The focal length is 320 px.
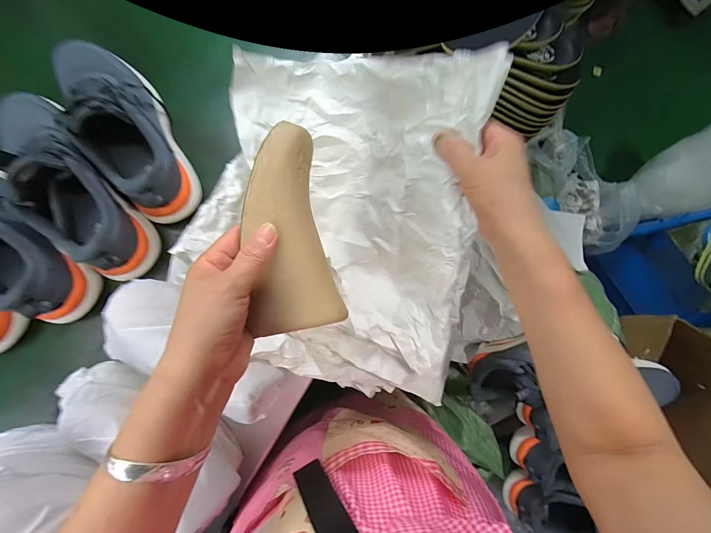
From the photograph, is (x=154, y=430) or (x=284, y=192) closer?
(x=154, y=430)

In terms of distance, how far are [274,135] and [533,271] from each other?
24.0cm

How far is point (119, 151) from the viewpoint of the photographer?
1.643 ft

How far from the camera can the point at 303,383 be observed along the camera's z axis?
0.491 m

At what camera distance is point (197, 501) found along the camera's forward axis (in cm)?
37.5

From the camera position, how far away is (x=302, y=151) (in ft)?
0.904

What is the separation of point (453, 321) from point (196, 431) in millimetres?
353

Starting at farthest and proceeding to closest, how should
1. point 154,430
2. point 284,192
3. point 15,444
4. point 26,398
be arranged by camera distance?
point 26,398
point 15,444
point 284,192
point 154,430

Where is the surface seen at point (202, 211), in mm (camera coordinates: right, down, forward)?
(-188, -68, 397)

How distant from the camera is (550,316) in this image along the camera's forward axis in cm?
26.4

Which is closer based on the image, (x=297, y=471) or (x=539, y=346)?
(x=539, y=346)

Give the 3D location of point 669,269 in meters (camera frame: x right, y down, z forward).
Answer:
(1.116, 0.010, 1.144)

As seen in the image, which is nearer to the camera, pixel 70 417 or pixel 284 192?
pixel 284 192

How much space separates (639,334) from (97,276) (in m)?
1.199

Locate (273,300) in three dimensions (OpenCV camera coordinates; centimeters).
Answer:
(-6.5, 2.6, 25.3)

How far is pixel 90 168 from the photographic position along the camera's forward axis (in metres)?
0.418

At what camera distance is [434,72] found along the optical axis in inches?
12.38

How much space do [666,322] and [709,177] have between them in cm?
52.5

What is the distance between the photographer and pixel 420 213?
347mm

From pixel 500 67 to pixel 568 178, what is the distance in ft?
3.137

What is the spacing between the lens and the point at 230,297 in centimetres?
21.4

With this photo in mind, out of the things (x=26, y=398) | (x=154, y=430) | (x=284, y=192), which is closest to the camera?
(x=154, y=430)

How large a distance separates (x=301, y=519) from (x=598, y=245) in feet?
3.884
